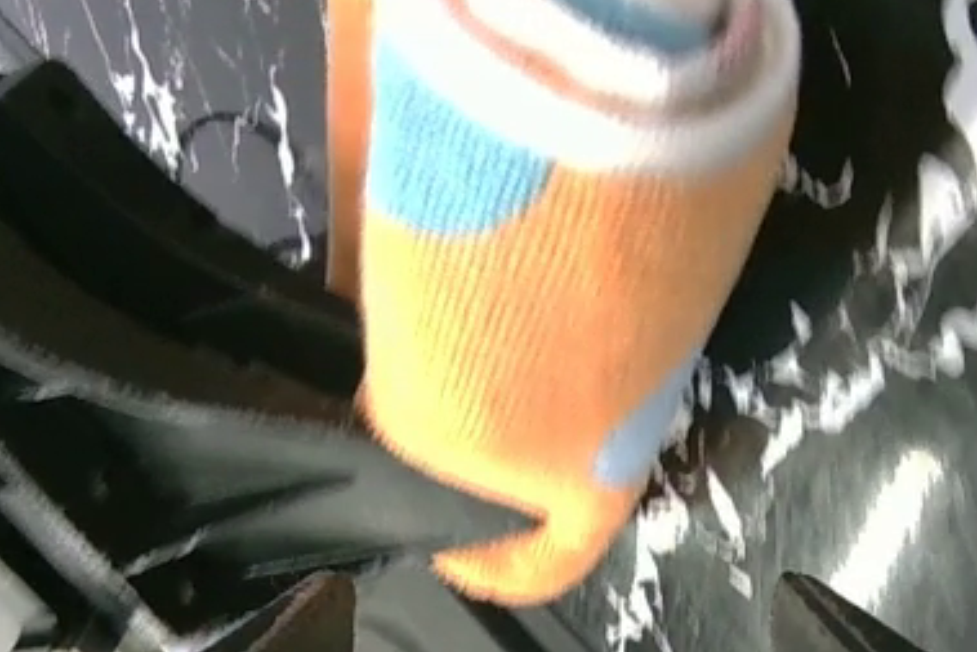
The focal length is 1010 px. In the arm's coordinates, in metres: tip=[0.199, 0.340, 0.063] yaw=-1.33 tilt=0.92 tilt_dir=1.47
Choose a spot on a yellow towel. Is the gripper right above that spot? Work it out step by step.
Yellow towel: at (565, 52)
Where the gripper would land: (800, 461)
Offset right in the picture ≈ -0.010 m
Offset up in the picture ≈ 0.073 m
Picture right, in the arm's axes = (cos(yaw), sin(yaw)) = (cos(-1.33), sin(-1.33)) = (0.238, -0.971)
Picture up, in the arm's axes = (-sin(yaw), cos(yaw)) = (0.971, 0.238)
Move = offset right × picture right + offset up × picture up = -0.010 × (0.238, -0.971) + 0.073 × (0.971, 0.238) = (0.069, 0.027) m
Goal = tip + move = (0.199, 0.340) + (0.069, 0.027) = (0.268, 0.367) m
Length of the move = √(0.069² + 0.027²) = 0.074 m
Lined up (within 0.02 m)? 0.074 ≥ 0.02, so no
